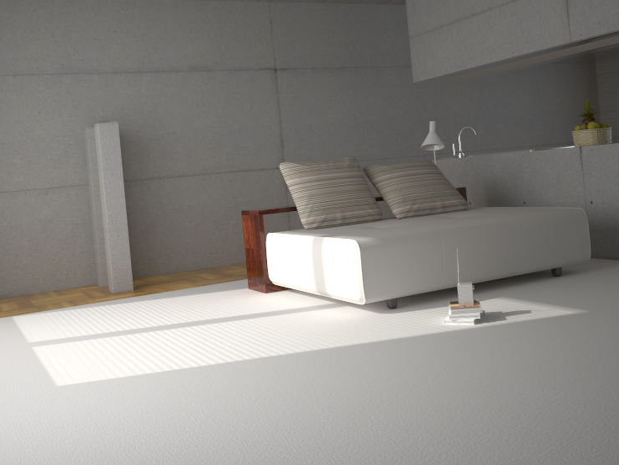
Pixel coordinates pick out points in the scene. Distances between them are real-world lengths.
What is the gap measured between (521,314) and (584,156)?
258cm

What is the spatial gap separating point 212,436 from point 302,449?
1.39 ft

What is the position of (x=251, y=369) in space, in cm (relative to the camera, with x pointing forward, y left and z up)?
(399, 31, -72)

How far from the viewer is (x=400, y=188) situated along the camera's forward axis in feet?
22.0

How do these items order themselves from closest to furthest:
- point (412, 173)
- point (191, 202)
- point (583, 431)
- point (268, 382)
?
point (583, 431) < point (268, 382) < point (412, 173) < point (191, 202)

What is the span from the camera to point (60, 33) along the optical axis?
7893 millimetres

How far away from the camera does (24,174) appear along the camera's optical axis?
7795mm

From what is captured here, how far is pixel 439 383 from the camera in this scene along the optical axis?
3.43 meters

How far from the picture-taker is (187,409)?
11.1 feet

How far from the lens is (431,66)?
28.0 ft

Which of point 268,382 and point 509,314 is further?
point 509,314

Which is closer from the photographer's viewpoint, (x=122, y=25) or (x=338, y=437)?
(x=338, y=437)

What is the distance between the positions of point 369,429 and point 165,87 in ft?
20.6

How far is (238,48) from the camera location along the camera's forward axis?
881 centimetres

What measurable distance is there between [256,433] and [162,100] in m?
6.06

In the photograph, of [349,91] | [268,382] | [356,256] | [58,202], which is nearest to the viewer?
[268,382]

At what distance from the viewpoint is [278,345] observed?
4486 mm

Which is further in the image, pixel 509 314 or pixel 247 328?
pixel 247 328

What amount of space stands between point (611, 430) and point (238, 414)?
1.49 metres

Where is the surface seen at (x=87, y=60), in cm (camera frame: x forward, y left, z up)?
(803, 244, 189)

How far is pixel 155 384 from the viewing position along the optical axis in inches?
152

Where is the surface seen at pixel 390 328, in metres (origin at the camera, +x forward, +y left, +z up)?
(4.66, -0.50, -0.59)

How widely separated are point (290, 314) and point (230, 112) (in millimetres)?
4008
